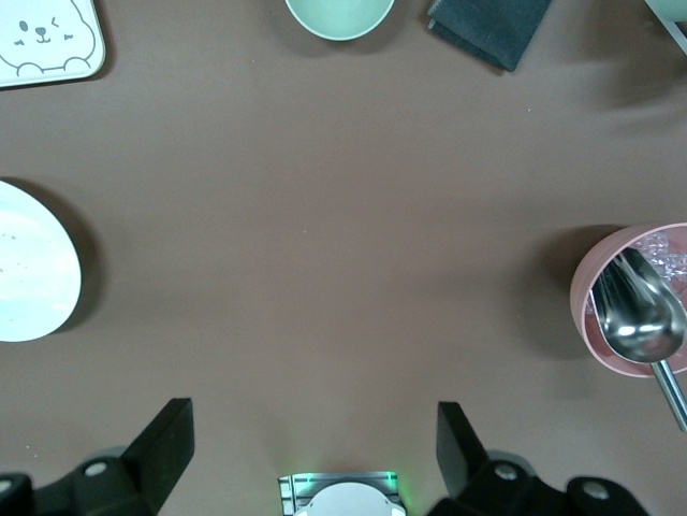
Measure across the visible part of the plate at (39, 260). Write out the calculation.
Actual span: about 18.1 cm
Edge pixels: (40, 204), (40, 337)
Span in pixels = 337 - 204 = 133 px
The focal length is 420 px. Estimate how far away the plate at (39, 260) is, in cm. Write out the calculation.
Distance from the camera = focal length * actual span / span in pixels = 420 * 18.1 / 133 = 57.2 cm
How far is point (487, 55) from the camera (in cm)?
46.6
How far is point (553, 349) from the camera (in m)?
0.60
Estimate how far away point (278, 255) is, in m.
0.55
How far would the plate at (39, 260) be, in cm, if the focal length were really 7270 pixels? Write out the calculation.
Distance from the camera = focal length * actual span / span in pixels = 7270 * 18.1 / 133 = 989.4 cm
